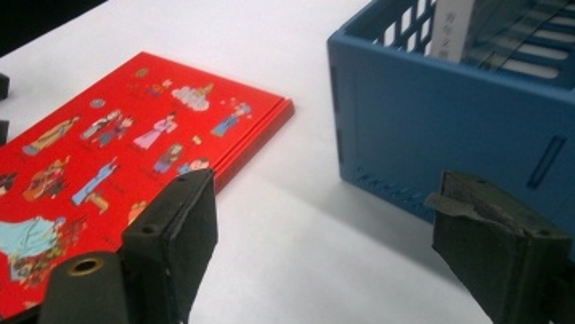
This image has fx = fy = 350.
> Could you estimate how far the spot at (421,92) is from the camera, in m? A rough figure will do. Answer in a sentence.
The spot at (421,92) has a depth from the camera of 0.12 m.
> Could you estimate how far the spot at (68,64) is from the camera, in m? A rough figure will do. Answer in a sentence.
The spot at (68,64) has a depth from the camera of 0.35 m.
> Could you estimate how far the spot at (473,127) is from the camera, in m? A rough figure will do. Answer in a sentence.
The spot at (473,127) has a depth from the camera of 0.12 m.
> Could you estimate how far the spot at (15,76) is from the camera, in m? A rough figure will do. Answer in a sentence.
The spot at (15,76) has a depth from the camera of 0.35 m.
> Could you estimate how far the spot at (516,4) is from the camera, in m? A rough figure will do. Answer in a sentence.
The spot at (516,4) has a depth from the camera of 0.19 m.
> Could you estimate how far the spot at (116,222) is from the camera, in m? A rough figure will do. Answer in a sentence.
The spot at (116,222) has a depth from the camera of 0.20 m.
